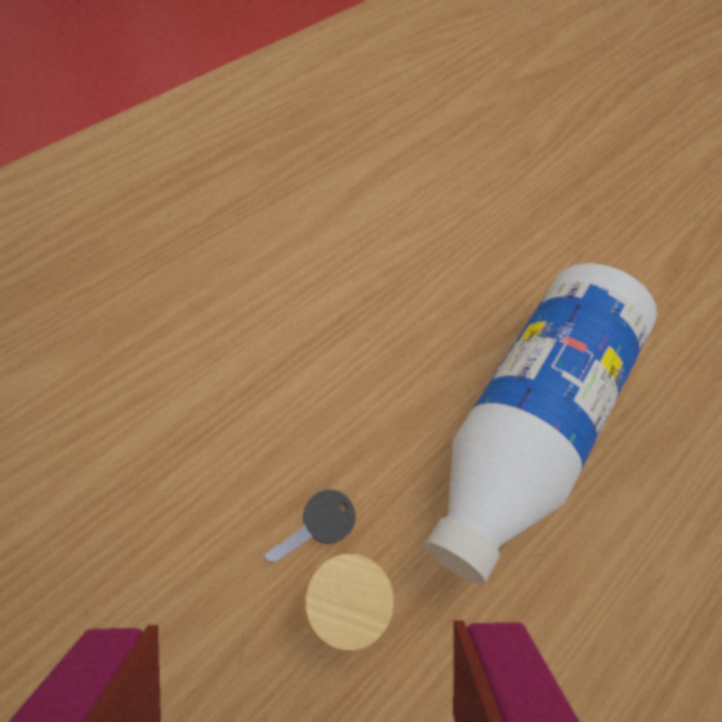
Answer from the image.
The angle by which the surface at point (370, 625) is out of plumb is 90°.
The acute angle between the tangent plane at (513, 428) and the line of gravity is 63°.
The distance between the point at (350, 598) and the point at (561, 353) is 0.146 m.
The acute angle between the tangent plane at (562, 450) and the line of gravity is 70°.
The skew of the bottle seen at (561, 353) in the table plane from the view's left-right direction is 55°.
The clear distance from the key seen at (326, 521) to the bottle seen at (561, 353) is 0.036 m.
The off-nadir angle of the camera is 25°.
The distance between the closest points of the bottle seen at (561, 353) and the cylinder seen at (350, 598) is 0.022 m.
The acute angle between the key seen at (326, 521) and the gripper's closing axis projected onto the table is 52°.
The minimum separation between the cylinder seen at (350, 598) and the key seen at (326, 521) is 0.007 m.
